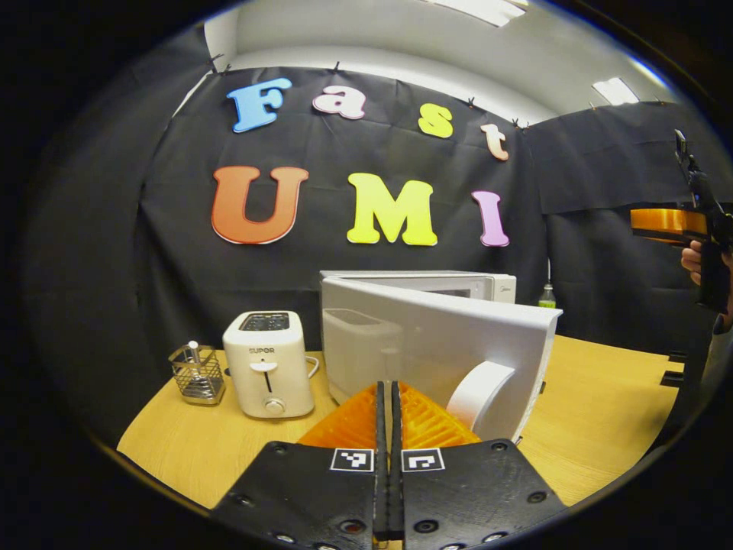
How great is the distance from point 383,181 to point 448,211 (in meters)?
0.293

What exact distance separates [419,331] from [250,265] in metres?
0.641

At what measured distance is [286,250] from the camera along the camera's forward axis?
71.2cm

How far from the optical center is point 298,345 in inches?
12.75

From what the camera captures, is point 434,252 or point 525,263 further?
point 525,263

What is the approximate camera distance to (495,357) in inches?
4.60

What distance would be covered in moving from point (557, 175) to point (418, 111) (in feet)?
2.759

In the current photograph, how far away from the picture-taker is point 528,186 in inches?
40.79

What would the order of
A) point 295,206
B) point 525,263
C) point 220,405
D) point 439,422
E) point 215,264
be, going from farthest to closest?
point 525,263, point 295,206, point 215,264, point 220,405, point 439,422

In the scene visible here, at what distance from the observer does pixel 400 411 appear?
102 millimetres

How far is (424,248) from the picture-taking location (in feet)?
2.829

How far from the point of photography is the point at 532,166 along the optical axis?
1.071m

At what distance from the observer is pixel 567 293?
0.907 metres

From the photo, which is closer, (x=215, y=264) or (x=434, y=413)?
(x=434, y=413)

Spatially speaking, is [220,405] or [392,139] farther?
[392,139]

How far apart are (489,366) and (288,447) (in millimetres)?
113

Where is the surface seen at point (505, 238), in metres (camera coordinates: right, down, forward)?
(0.625, -0.192, 0.970)

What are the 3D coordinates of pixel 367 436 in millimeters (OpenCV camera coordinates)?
(-2, 78, 83)

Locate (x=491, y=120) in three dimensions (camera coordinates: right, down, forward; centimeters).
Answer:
(70.0, -105.1, 102.2)

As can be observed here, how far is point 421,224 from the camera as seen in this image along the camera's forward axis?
861 mm

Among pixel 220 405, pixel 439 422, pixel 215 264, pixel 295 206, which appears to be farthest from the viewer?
pixel 295 206

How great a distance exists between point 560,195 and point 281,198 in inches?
51.75

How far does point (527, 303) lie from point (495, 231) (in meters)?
0.436
